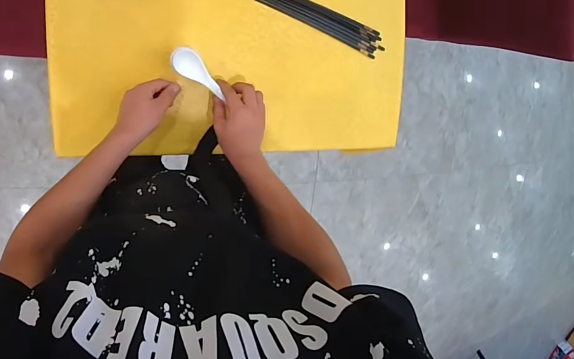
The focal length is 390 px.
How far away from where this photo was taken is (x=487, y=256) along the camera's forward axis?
95.26 inches

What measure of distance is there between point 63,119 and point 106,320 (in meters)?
0.468

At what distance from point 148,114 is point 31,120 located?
103.9cm

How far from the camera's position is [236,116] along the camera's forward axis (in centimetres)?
59.7

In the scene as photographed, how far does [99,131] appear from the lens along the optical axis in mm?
600

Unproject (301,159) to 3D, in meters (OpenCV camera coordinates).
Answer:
(0.060, -0.079, 1.603)

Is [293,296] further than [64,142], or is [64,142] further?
[64,142]

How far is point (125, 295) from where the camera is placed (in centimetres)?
27.1

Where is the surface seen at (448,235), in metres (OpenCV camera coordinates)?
(0.968, 0.343, 2.106)

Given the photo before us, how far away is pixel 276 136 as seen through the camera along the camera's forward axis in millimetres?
732

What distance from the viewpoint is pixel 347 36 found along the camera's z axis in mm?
686

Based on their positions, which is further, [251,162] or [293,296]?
[251,162]

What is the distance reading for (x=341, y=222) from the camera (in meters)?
1.824

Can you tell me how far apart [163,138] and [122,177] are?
128 mm

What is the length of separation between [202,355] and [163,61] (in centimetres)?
50.6

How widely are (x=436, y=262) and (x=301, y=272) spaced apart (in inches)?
82.77

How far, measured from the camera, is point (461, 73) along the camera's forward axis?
1.713 metres

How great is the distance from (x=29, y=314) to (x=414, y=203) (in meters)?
1.854

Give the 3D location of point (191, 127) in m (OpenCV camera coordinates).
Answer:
(-0.171, -0.092, 0.667)

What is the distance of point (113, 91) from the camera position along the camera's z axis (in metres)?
0.588
